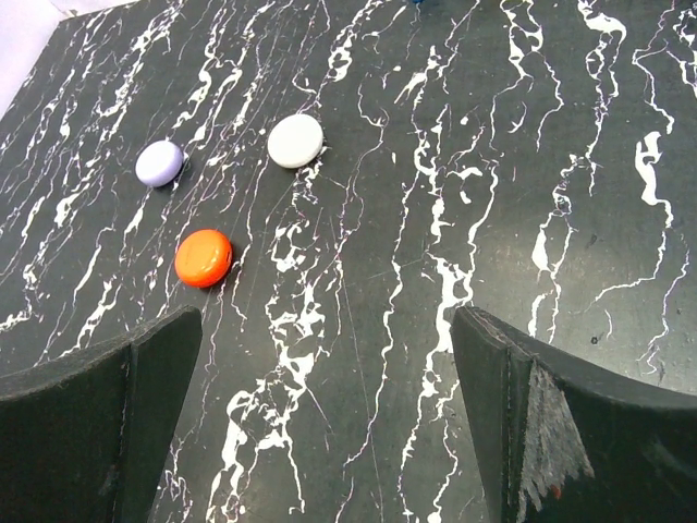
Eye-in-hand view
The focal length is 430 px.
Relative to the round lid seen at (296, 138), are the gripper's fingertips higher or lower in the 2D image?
lower
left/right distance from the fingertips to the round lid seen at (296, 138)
left 3.2 cm
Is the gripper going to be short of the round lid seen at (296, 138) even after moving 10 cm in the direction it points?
yes
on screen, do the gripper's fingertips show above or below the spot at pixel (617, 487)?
above
